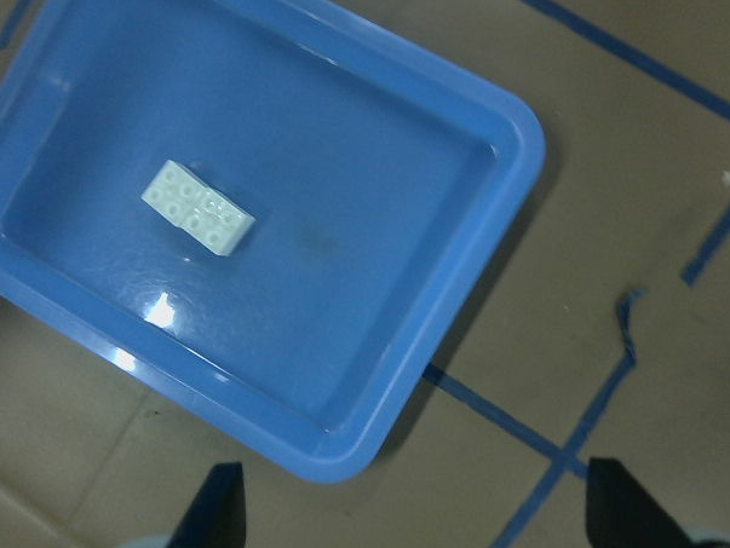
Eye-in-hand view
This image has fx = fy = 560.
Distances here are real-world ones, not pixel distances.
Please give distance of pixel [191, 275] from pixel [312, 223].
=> Around 9.2 cm
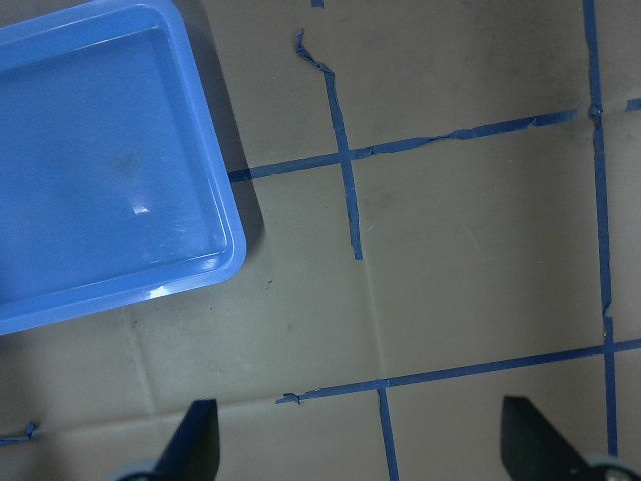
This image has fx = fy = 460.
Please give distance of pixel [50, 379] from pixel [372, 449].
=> Around 35.7 cm
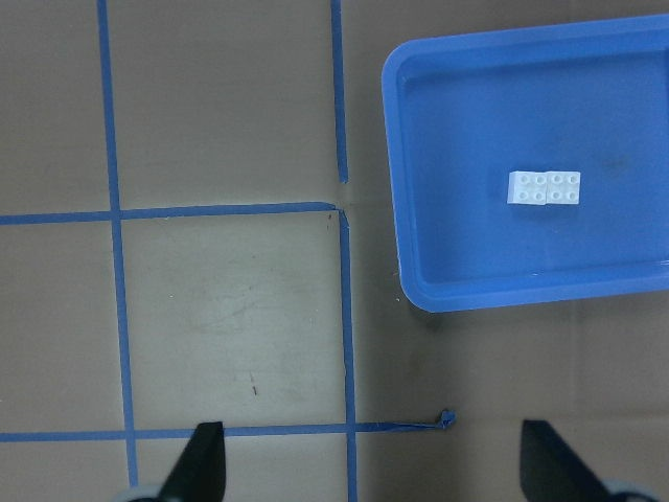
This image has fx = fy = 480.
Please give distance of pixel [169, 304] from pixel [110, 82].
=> Around 24.3 cm
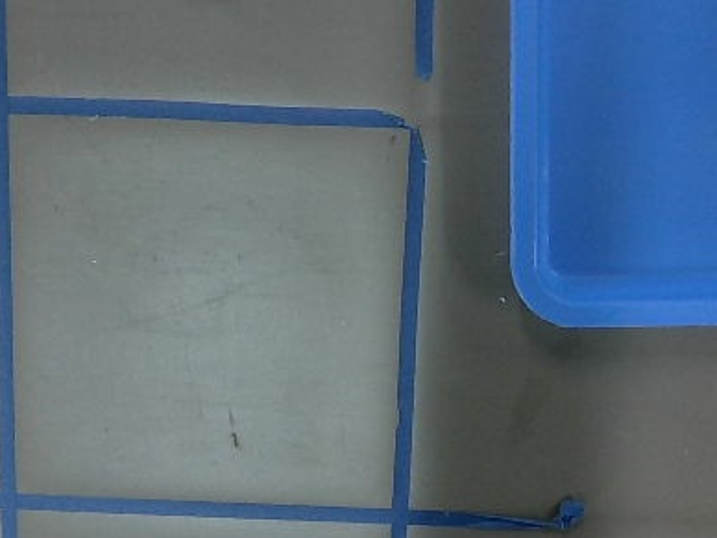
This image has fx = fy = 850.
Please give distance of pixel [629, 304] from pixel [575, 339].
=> Around 4.7 cm
